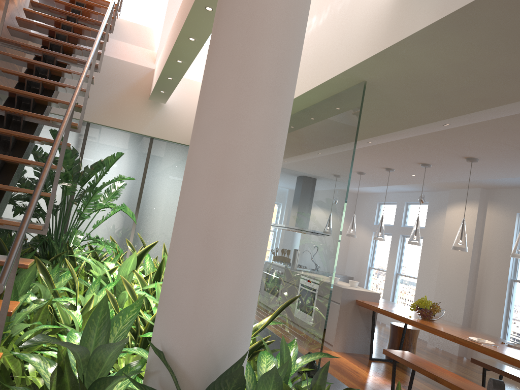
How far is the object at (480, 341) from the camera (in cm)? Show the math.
Edges: (468, 337), (494, 344)
True size ≈ 25.5 cm
Size in the image = √((494 - 468)² + (344 - 337)²) = 27 px
Focal length ≈ 450 px
Distance = focal length × true size / size in the image = 450 × 25.5 / 27 = 425.0 cm
